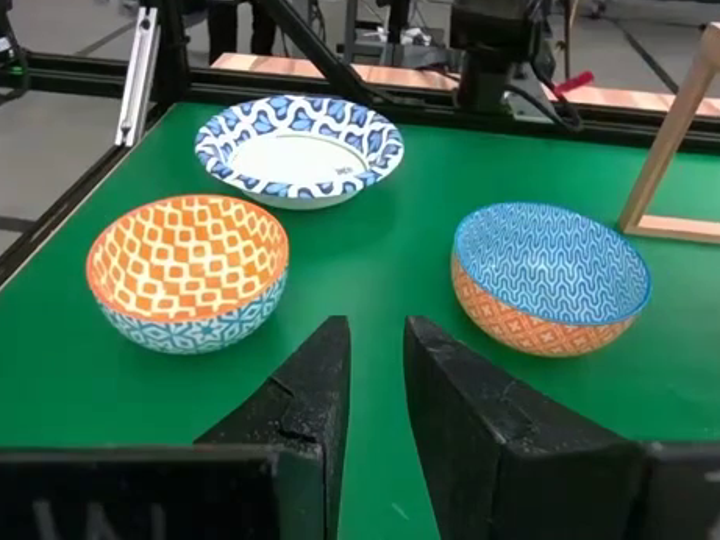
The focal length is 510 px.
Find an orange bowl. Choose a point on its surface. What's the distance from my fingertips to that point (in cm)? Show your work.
Where the fingertips would meet: at (389, 345), depth ≈ 10.9 cm
Orange bowl: at (188, 259), depth ≈ 36.0 cm
Ahead = object depth - fingertip depth = 36.0 - 10.9 = 25.1 cm
Right of the fingertips ≈ -11.7 cm
Down from the fingertips ≈ -1.8 cm
Straight-line distance = √(ahead² + right² + down²) = √(25.1² + (-11.7)² + (-1.8)²) = 27.8 cm
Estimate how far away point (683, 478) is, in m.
0.036
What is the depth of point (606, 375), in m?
0.317
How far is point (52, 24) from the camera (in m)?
3.103
